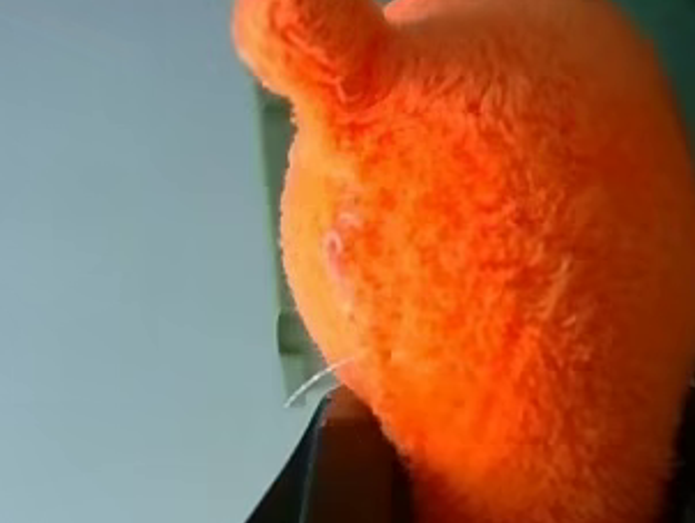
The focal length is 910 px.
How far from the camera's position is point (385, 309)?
7.2cm

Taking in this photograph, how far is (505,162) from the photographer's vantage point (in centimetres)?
6.7

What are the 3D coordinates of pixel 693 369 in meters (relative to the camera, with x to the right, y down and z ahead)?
(0.029, 0.009, 0.074)

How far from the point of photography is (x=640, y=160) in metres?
0.070

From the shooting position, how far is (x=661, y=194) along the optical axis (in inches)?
2.79

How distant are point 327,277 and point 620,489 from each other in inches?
1.14

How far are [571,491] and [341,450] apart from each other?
0.061ft

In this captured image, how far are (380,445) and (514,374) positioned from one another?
0.043 feet

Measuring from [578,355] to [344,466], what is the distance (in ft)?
0.066

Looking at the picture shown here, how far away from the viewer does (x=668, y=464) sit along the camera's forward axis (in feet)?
0.234

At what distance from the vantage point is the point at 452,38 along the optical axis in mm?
73

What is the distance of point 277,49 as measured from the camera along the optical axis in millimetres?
69

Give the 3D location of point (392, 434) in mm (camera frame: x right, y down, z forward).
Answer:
(4, 14, 73)

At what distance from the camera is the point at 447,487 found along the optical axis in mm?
70

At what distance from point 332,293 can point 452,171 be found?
0.049 feet

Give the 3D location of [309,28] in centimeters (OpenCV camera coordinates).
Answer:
(-0.3, -1.7, 6.8)

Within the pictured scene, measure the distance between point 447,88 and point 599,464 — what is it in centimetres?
3.1

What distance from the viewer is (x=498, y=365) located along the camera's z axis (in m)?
0.068
